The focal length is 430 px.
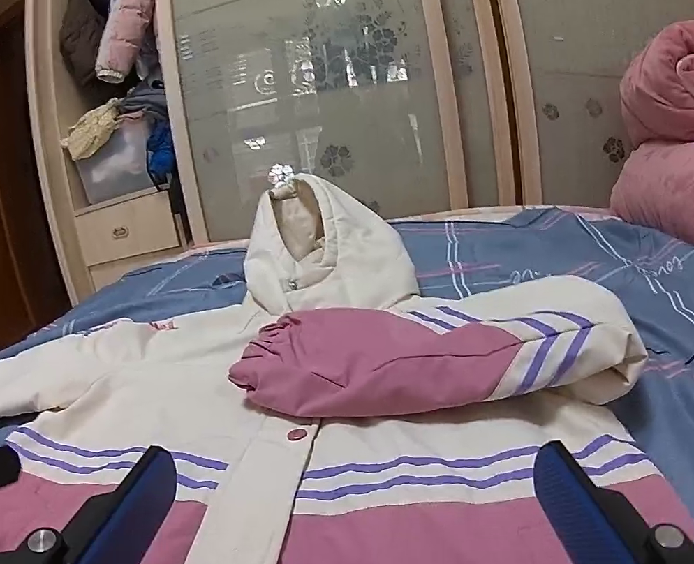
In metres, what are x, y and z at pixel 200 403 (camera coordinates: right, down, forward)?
(-0.134, 0.107, 0.364)

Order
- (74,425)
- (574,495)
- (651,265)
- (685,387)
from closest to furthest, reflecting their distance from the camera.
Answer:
(574,495)
(685,387)
(74,425)
(651,265)

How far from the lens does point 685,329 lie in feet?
1.212

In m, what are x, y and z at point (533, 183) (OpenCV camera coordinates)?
(0.533, -0.293, 1.141)

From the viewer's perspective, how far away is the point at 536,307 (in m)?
0.315

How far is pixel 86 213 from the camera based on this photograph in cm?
134.8

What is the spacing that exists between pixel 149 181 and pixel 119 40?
1.676 feet

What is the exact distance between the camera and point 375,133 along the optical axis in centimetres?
114.9

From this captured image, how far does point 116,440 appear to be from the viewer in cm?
30.8

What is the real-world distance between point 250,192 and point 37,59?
104.1cm

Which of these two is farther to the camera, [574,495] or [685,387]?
[685,387]

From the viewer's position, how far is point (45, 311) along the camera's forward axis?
2028 millimetres

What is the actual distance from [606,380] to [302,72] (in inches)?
44.16

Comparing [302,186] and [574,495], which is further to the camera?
[302,186]

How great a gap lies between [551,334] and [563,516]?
20.3 cm

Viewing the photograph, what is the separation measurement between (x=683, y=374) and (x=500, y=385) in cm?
19.4

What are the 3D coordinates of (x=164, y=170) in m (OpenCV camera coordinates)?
(-0.573, -0.361, 1.245)

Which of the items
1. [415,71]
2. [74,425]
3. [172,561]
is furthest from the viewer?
[415,71]

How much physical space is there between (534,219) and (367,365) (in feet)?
2.490

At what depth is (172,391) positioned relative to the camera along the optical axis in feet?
1.253

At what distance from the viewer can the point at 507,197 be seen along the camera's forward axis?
1.187 m

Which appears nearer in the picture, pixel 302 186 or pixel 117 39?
pixel 302 186

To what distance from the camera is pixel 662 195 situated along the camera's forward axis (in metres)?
0.676
